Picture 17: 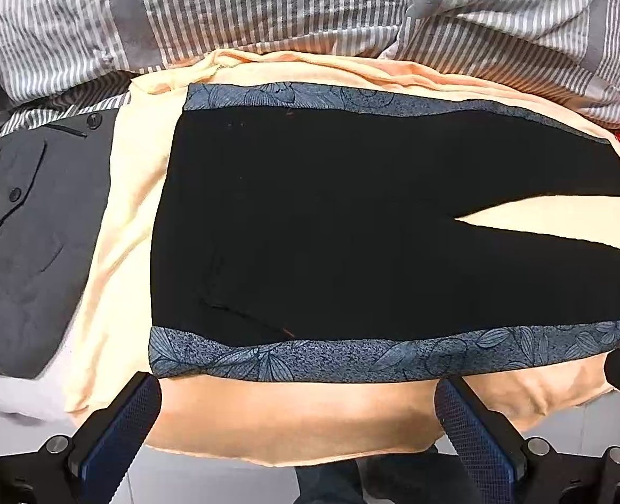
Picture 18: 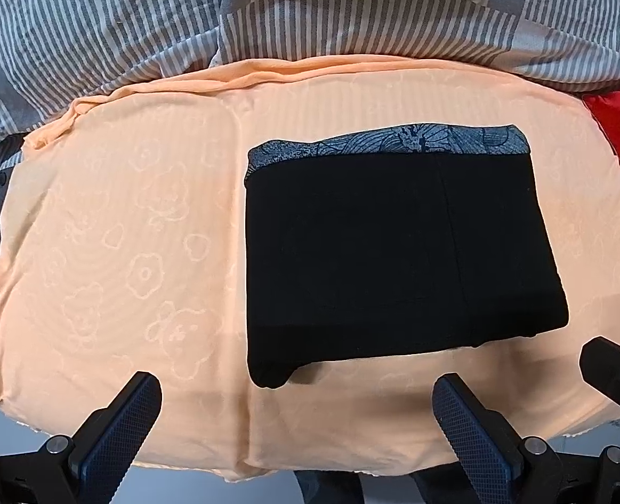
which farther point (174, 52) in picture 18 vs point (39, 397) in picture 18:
point (174, 52) in picture 18
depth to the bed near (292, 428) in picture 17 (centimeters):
29.2
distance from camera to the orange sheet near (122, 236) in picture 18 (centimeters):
33.1
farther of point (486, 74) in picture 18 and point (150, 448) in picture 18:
point (486, 74) in picture 18
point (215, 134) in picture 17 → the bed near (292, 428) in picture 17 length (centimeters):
33.0
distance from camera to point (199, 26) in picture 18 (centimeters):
32.0
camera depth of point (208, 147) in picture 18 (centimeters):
36.8
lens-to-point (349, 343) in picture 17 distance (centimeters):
28.3
